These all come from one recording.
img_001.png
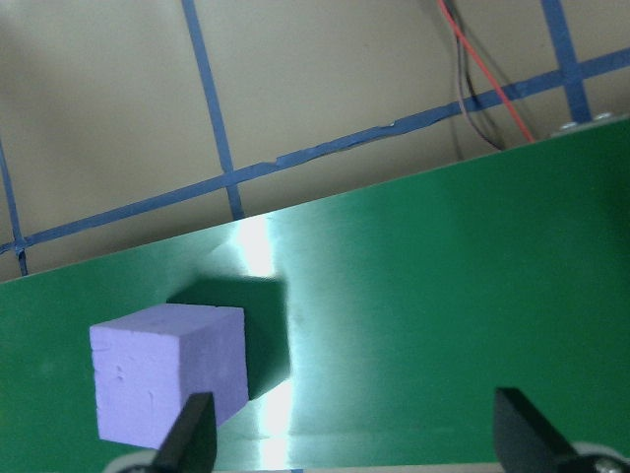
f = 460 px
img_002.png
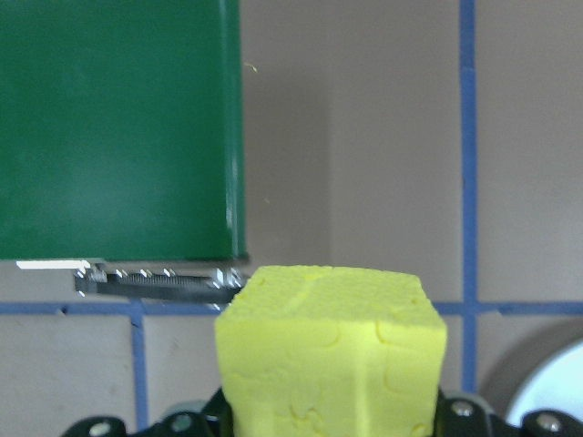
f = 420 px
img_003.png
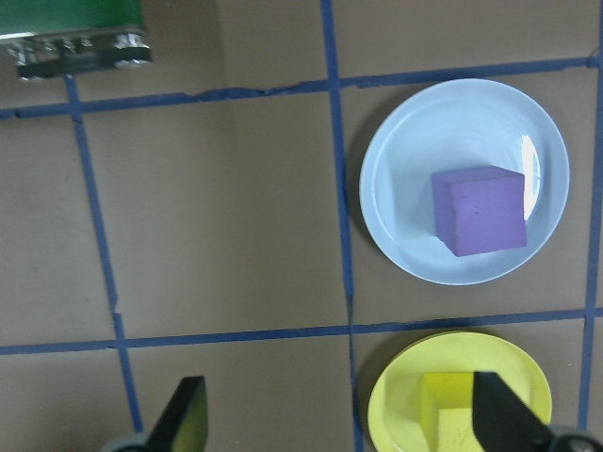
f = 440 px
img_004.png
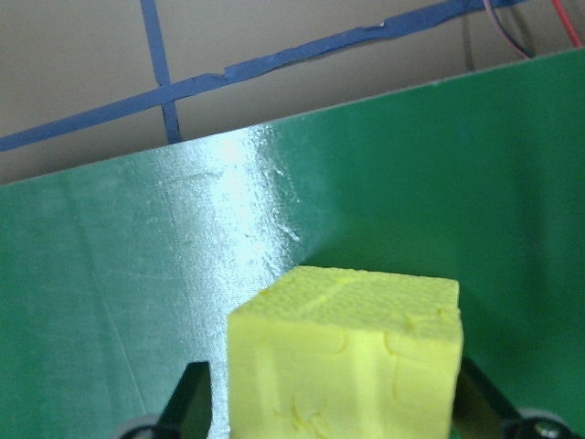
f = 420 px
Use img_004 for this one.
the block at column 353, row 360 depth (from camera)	109 millimetres
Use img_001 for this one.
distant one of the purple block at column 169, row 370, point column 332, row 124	Point column 332, row 124
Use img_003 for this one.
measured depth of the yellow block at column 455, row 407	414 millimetres
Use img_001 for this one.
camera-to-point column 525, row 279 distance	218 millimetres
